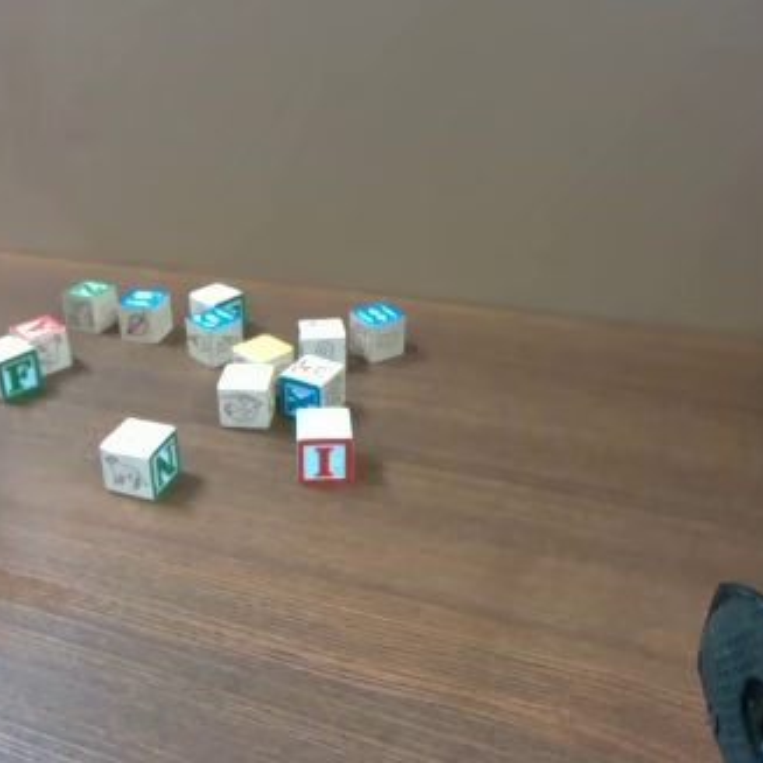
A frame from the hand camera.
How far does the green-edged neighbour cube @ <5, 358> sit from the gripper fingertips?
1) 10.8 inches 2) 28.9 inches 3) 17.7 inches
3
Is the target, the pale apple-marked cube @ <379, 320>, left or right of where the fingers are?
1) left 2) right
2
Is the red-faced cube @ <323, 437> less than 20 inches from where the fingers end?
1) Yes 2) No
1
